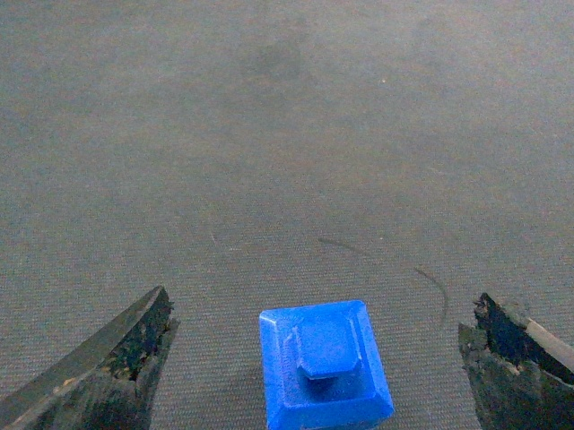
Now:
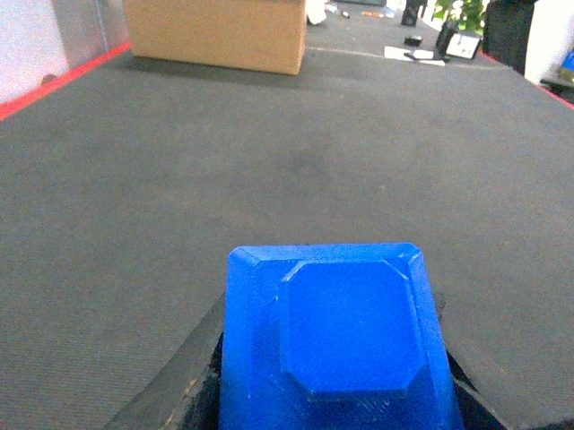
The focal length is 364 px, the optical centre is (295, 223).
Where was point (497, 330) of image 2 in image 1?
[569, 259]
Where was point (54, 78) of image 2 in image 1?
out of view
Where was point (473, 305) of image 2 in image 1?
[530, 227]
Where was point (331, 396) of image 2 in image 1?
moved
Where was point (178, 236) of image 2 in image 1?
[109, 181]
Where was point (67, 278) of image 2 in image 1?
out of view
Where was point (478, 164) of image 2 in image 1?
[499, 39]
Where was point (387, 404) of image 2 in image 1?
moved
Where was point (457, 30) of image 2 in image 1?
out of view
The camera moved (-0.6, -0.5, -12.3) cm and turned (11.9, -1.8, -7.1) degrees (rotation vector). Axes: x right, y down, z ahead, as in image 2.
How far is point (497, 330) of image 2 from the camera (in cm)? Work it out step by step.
Same point in image 1: (569, 259)
Lens distortion: small
Corrected for the turn = (569, 259) rotated by (-11.9, 1.8, 7.1) degrees = (591, 378)
Shift in x = 591 − 497 = 94 px
Pixels from centre = 591 − 295 = 296 px
Depth = (focal length × move right − pixels from centre × move ahead) / shift = (364 × (-0.6) − 296 × (-12.3)) / 94 = (-218.4 − (-3640.8)) / 94 = 3422.4 / 94 = 36.4 cm
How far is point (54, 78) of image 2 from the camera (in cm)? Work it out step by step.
Same point in image 1: out of view, so can't triangulate
Depth by eye ≈ 83.1 cm
